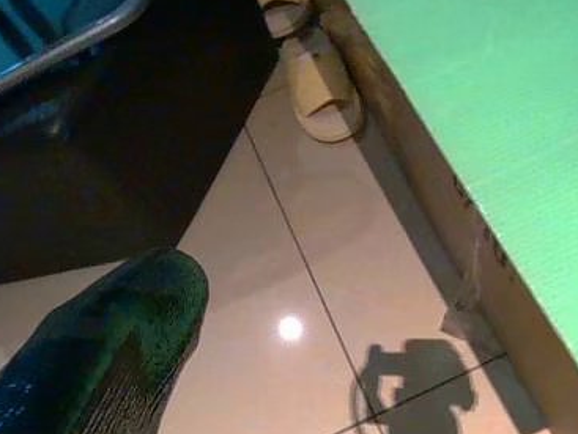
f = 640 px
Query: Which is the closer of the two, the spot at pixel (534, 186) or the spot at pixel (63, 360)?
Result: The spot at pixel (63, 360).
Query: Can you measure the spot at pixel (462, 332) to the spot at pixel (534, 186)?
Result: 21.8 inches.
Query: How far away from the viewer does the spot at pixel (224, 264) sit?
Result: 35.4 inches.
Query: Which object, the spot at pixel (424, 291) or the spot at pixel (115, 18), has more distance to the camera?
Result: The spot at pixel (424, 291).
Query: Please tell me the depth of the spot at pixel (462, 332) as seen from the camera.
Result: 30.8 inches.
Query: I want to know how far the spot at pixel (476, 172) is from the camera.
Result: 10.8 inches.
